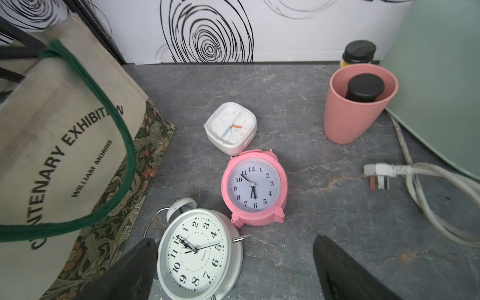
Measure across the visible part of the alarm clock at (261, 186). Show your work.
True span ≈ 10.2 cm
Edge pixels: (221, 191), (287, 184)
Span in the image = sqrt((287 - 221)^2 + (191 - 184)^2) = 66 px
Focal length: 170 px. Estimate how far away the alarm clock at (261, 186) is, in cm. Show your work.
Depth = focal length * true span / span in the image = 170 * 10.2 / 66 = 26.3 cm
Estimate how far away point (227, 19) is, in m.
0.465
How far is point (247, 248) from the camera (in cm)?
25.4
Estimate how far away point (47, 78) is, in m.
0.187
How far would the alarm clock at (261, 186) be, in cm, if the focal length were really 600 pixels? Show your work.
Depth = focal length * true span / span in the image = 600 * 10.2 / 66 = 92.7 cm
